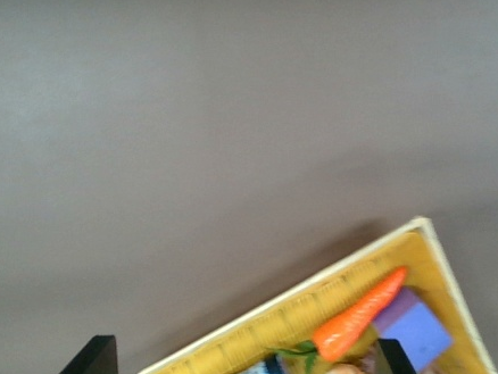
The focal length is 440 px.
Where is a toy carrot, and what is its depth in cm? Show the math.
Position in the image: (341, 331)
Edge pixels: (304, 356), (405, 275)
Span in pixels = √((405 - 304)² + (356 - 275)²) = 129 px
True span ≈ 15.5 cm
Distance = focal length · true span / span in pixels = 440 · 15.5 / 129 = 52.9 cm
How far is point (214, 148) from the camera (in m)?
0.502
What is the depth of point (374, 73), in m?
0.499
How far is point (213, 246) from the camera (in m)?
0.519
